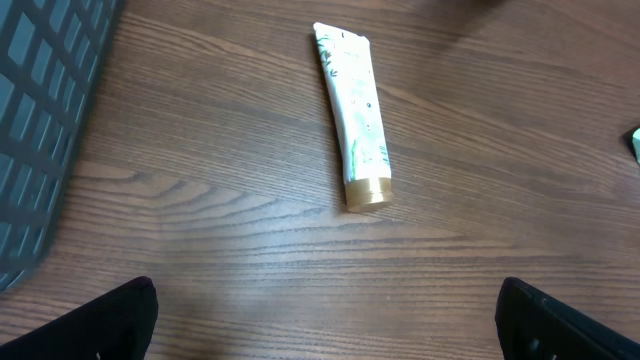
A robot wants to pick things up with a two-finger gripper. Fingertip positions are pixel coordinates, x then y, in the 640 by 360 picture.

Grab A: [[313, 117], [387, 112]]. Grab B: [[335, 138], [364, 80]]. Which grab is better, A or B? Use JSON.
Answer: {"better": "A", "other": "too_narrow"}

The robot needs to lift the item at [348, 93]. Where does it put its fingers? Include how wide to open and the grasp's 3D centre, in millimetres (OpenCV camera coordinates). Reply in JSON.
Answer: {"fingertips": [[317, 123], [385, 110]], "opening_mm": 84, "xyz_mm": [34, -71, 361]}

